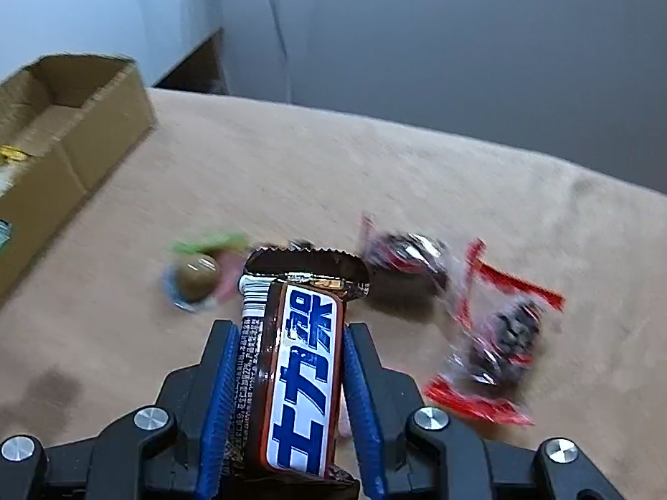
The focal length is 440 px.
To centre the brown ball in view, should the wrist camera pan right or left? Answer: left
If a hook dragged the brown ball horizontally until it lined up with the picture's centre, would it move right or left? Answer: right
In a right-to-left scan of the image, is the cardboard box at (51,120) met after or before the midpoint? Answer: after
